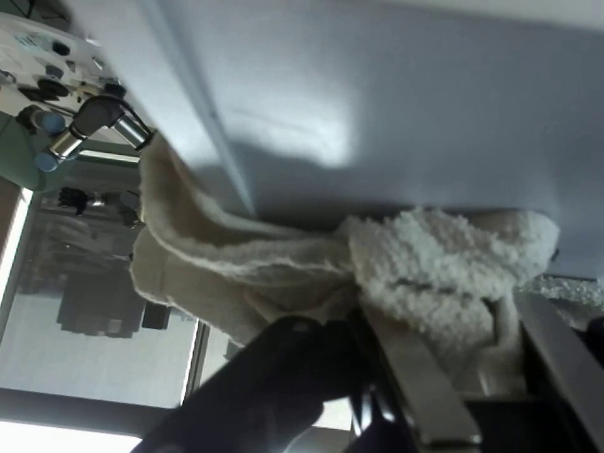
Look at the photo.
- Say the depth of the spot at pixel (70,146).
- roughly 1521 mm
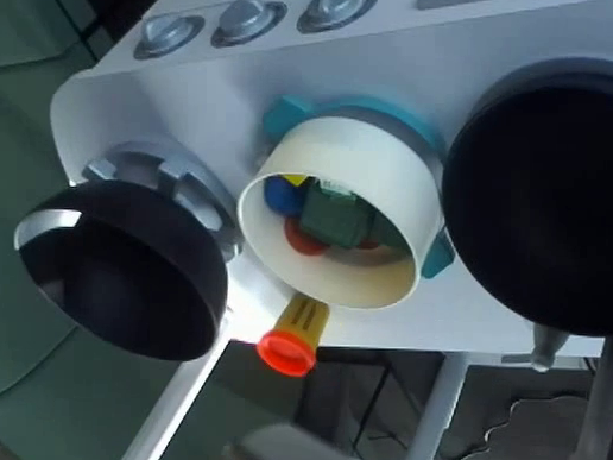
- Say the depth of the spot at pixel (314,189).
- roughly 568 mm
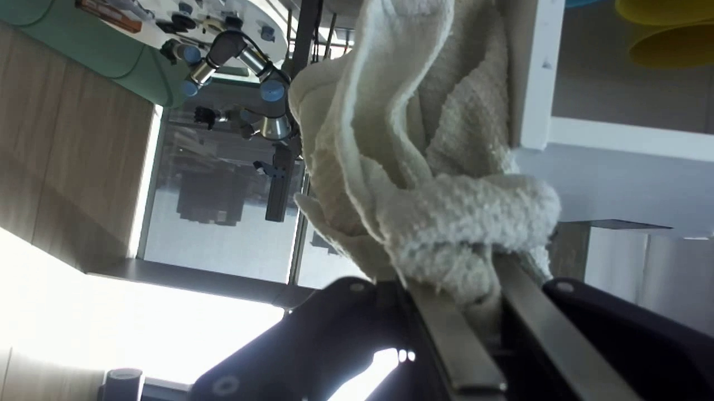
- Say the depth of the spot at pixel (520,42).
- roughly 145 mm
